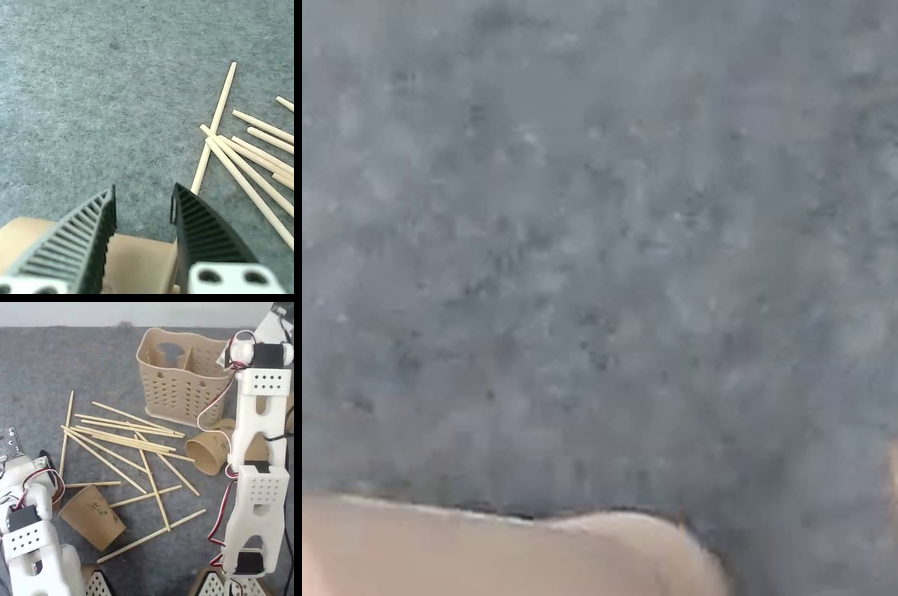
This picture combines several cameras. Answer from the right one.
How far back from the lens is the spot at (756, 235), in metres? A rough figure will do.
0.25 metres
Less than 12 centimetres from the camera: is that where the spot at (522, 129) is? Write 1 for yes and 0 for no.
0
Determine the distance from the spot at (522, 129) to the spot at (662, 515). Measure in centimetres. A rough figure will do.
8 centimetres
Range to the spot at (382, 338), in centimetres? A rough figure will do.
27 centimetres
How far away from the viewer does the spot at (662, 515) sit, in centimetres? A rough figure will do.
25 centimetres
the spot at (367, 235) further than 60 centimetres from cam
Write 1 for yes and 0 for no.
0
